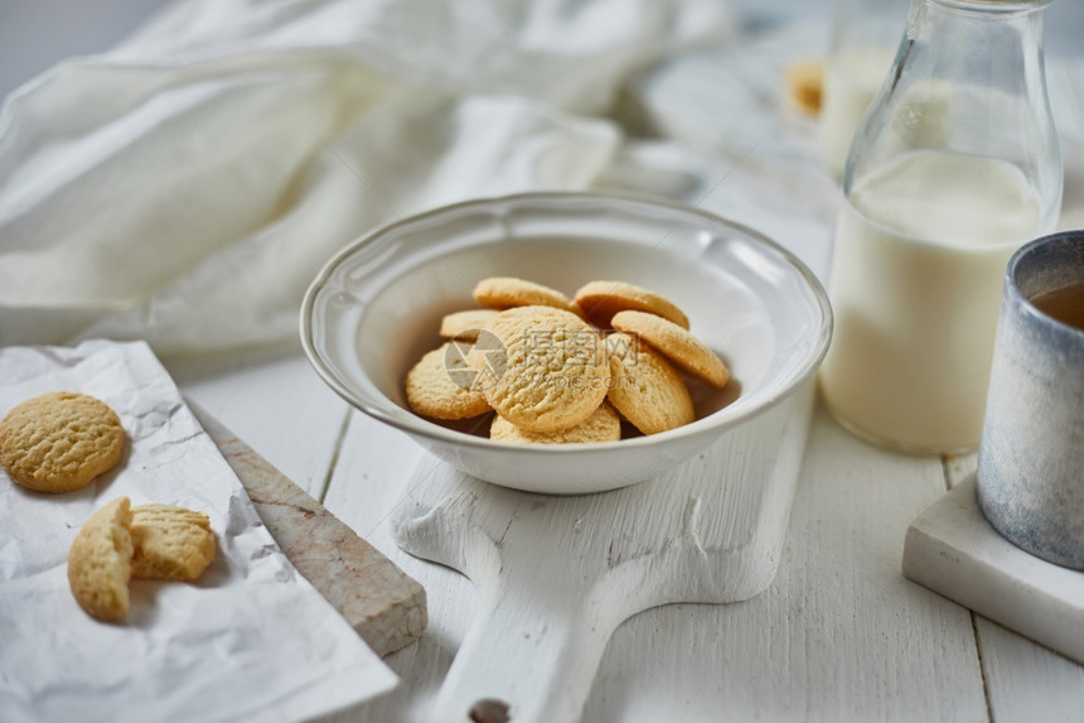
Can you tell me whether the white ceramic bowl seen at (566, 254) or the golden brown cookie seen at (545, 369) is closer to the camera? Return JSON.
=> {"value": "golden brown cookie"}
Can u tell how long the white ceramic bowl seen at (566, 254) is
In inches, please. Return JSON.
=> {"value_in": 8.2}
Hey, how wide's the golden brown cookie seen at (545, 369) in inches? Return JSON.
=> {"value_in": 1.9}
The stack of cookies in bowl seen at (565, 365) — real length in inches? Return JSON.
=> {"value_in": 4.4}
